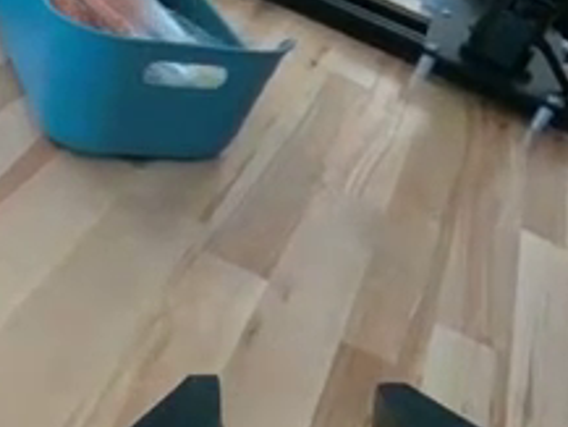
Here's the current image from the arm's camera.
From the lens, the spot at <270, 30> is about 71.8 centimeters away.
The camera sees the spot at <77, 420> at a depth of 32.4 centimeters.
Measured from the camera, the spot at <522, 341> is 47.6 centimeters away.
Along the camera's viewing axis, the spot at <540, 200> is 62.9 centimeters out.
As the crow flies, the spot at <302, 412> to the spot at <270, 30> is 42.1 centimeters.
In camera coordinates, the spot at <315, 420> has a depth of 37.0 centimeters.
